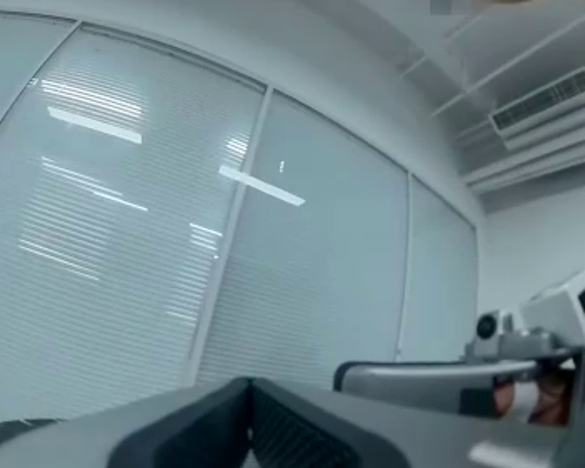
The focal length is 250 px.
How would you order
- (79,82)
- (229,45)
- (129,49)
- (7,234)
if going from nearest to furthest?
(7,234)
(79,82)
(129,49)
(229,45)

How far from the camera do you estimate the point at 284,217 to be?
1.171m

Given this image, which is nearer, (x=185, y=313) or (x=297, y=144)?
(x=185, y=313)

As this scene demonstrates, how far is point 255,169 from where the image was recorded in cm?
115.1

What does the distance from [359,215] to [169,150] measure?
1030 millimetres

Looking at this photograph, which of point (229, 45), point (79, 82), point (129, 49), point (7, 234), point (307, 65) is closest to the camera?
point (7, 234)

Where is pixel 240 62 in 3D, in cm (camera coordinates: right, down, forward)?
(-24.6, -96.4, 125.3)

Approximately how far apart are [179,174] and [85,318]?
67.9cm

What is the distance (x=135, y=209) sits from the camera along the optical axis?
2.748ft

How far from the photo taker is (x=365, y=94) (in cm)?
175.1

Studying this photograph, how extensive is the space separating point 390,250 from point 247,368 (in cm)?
106.2

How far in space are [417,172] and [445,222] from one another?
1.551ft

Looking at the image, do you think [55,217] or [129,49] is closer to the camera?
[55,217]

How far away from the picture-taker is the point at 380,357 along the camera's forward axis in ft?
4.345

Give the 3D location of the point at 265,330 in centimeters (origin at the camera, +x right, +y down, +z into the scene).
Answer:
(-10.3, 40.8, 101.1)

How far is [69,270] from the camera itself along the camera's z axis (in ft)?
2.163

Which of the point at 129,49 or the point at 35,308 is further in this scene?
the point at 129,49

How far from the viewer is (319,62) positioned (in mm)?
1582

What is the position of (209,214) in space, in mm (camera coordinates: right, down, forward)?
(-338, -87, 991)

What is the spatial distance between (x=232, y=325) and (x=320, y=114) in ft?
4.121

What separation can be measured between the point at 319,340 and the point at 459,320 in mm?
1427

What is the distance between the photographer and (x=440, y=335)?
5.498 feet

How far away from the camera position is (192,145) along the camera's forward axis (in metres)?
1.017
